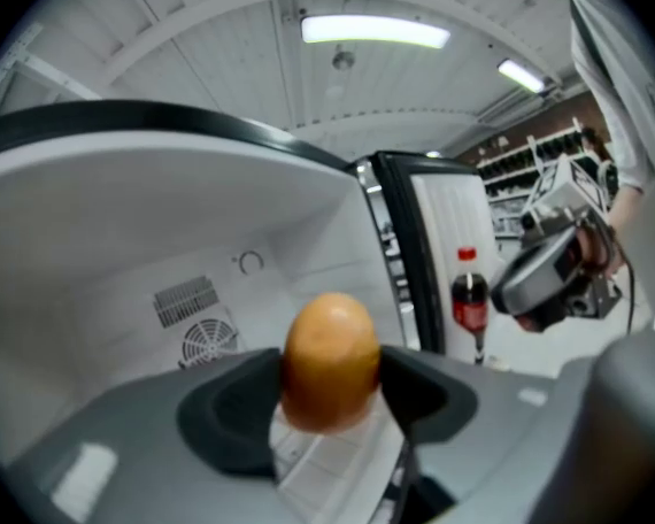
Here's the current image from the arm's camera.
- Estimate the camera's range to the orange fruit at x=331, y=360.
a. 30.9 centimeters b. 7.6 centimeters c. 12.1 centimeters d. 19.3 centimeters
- b.
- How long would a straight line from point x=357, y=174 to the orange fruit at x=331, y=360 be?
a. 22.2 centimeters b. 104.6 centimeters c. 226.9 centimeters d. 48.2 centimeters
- a.
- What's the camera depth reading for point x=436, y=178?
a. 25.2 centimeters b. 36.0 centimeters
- a.
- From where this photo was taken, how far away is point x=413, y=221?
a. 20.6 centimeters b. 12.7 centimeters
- a.
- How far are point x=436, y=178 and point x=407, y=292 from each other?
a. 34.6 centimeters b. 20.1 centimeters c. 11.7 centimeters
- b.
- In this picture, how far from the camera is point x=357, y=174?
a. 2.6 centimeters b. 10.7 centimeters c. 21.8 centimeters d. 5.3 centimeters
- c.
